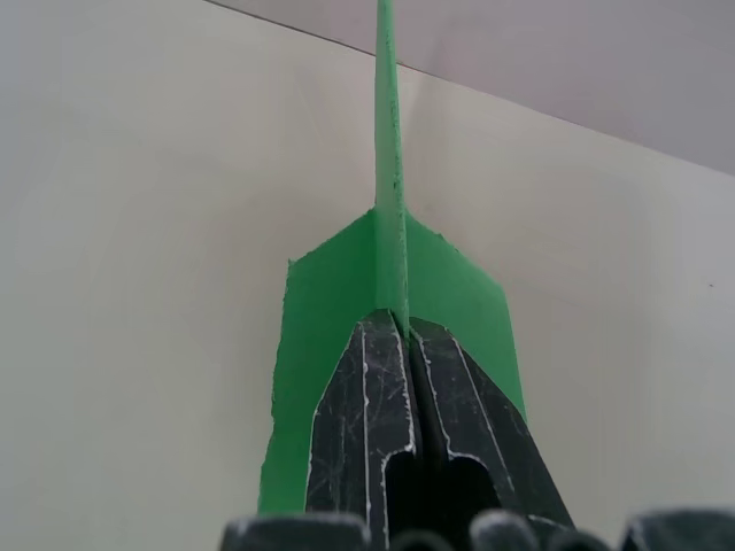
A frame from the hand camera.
1. distance camera the surface at <354, 344>
0.077 metres.
2. I'm wondering how far the surface at <323, 186> is from the surface at <663, 158>.
0.120 metres.
3. Depth-wise, which is further back, the surface at <323, 186> or the surface at <418, 390>?
The surface at <323, 186>.
4. How far is the surface at <443, 138> from me, looking through this camera?
0.154 metres.
5. The surface at <466, 219> — depth?
0.147 metres.
6. What depth would a depth sensor at the camera report for the surface at <663, 158>?
0.158 metres.
